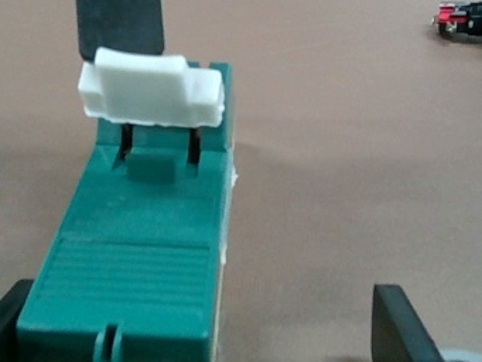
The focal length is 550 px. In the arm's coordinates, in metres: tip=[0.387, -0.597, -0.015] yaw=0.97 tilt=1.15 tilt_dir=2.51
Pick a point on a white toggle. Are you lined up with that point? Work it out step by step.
White toggle: at (149, 86)
Where the gripper would land if it went straight down: (211, 315)
Gap right in the image ≈ -0.017 m
Gap up in the image ≈ 0.015 m
Image right, in the arm's axes = (cos(yaw), sin(yaw)) = (cos(0.97), sin(0.97)) = (0.565, 0.825)
Image up, in the arm's axes = (-sin(yaw), cos(yaw)) = (-0.825, 0.565)
Move = gap right × image right + gap up × image up = -0.017 × (0.565, 0.825) + 0.015 × (-0.825, 0.565) = (-0.022, -0.006) m
Goal = tip + move = (0.387, -0.597) + (-0.022, -0.006) = (0.365, -0.603) m
Distance to move = √((-0.022)² + (-0.006)²) = 0.023 m
Lined up (within 0.02 m)? 0.023 ≥ 0.02, so no
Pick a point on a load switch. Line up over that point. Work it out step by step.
Load switch: at (143, 242)
Where the gripper would land if it went straight down: (211, 315)
Gap right in the image ≈ -0.018 m
Gap up in the image ≈ -0.006 m (measured in the arm's xy plane; from this camera angle, the point appears above the landing spot)
Image right, in the arm's axes = (cos(yaw), sin(yaw)) = (cos(0.97), sin(0.97)) = (0.565, 0.825)
Image up, in the arm's axes = (-sin(yaw), cos(yaw)) = (-0.825, 0.565)
Move = gap right × image right + gap up × image up = -0.018 × (0.565, 0.825) + (-0.006) × (-0.825, 0.565) = (-0.005, -0.018) m
Goal = tip + move = (0.387, -0.597) + (-0.005, -0.018) = (0.382, -0.615) m
Distance to move = √((-0.005)² + (-0.018)²) = 0.019 m
Lined up before the move (within 0.02 m)? 0.019 < 0.02, so yes
